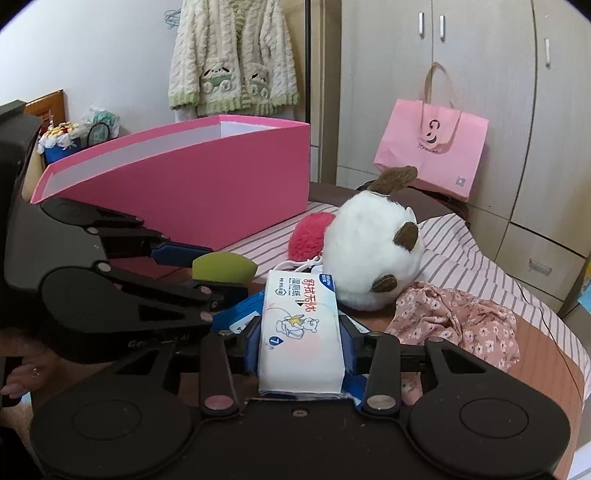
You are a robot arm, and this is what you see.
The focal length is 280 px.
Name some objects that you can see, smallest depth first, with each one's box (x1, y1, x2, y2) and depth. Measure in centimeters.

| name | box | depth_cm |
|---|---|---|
| pink floral cloth | [386, 282, 520, 405] | 12.1 |
| white plush toy | [322, 167, 424, 311] | 16.6 |
| blue plastic packet | [212, 291, 369, 407] | 17.0 |
| pink box | [31, 115, 310, 250] | 22.9 |
| red fluffy pom-pom | [288, 212, 335, 262] | 23.0 |
| striped cloth | [225, 202, 591, 399] | 31.4 |
| pink paper bag | [374, 62, 488, 201] | 65.2 |
| white knitted cardigan | [168, 0, 299, 116] | 82.5 |

